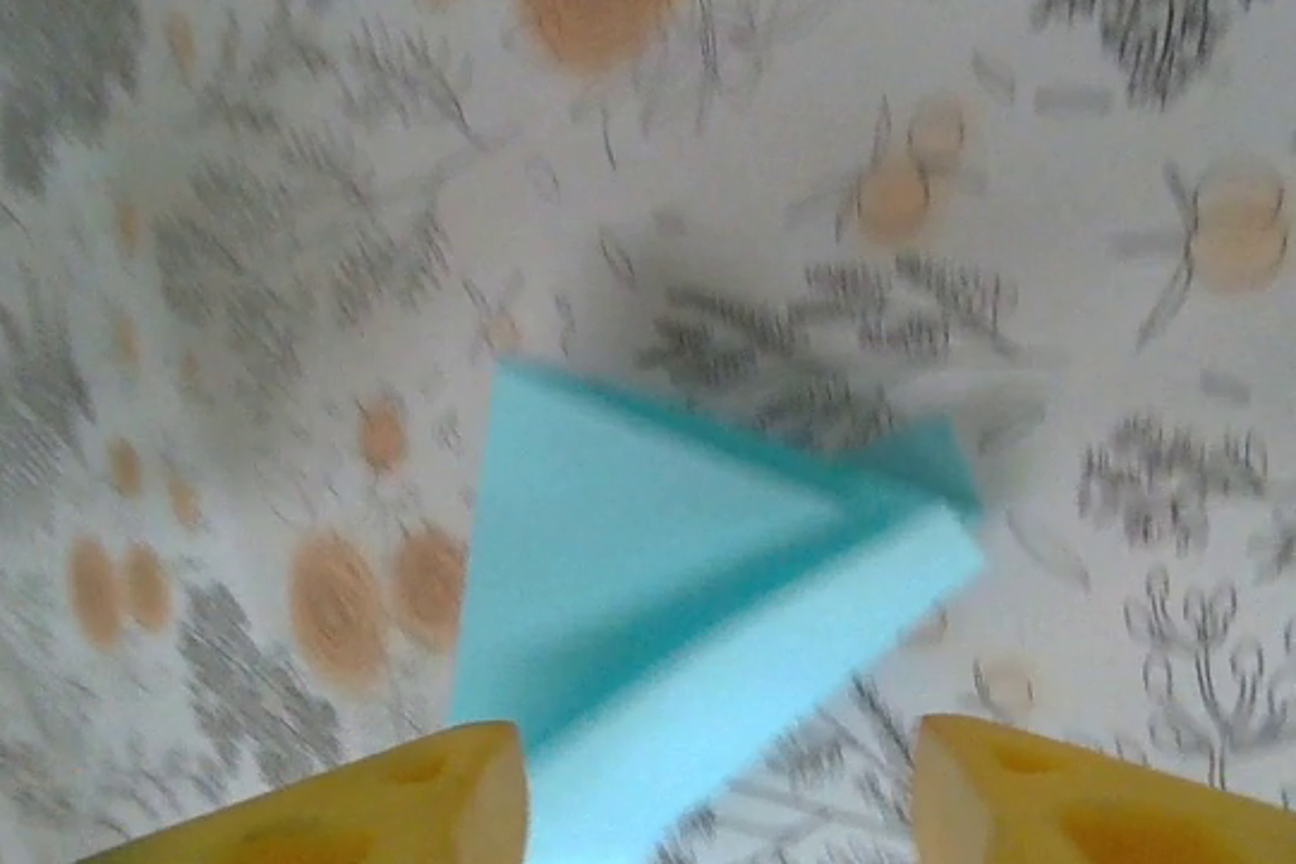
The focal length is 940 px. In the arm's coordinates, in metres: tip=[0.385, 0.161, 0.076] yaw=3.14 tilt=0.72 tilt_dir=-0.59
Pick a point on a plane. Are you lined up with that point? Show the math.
Plane: pixel (681, 580)
Spot straight below the gripper: (955, 616)
Error right in the picture: about -0.033 m
Error up in the picture: about 0.006 m
Picture right, in the arm's axes = (cos(yaw), sin(yaw)) = (cos(3.14), sin(3.14)) = (-1.000, 0.002)
Picture up, in the arm's axes = (-sin(yaw), cos(yaw)) = (-0.002, -1.000)
Move = error right * picture right + error up * picture up = -0.033 * (-1.000, 0.002) + 0.006 * (-0.002, -1.000) = (0.033, -0.006) m
New position = tip + move = (0.385, 0.161) + (0.033, -0.006) = (0.418, 0.155) m
Distance to move = sqrt(0.033^2 + (-0.006)^2) = 0.034 m
Lined up (within 0.02 m)? 0.034 >= 0.02, so no
